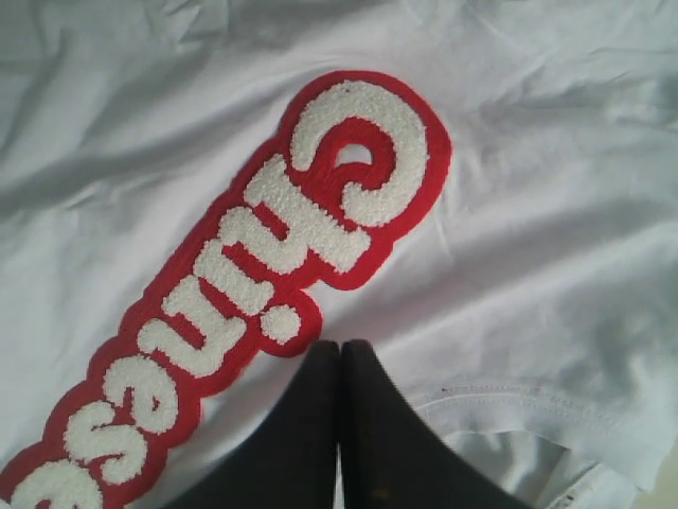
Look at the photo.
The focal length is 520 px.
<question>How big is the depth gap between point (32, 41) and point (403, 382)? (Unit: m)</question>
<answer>0.039</answer>
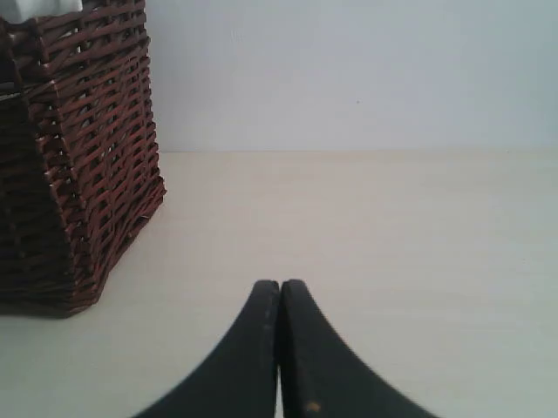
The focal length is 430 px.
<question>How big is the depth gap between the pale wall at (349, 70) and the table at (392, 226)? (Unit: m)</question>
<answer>0.139</answer>
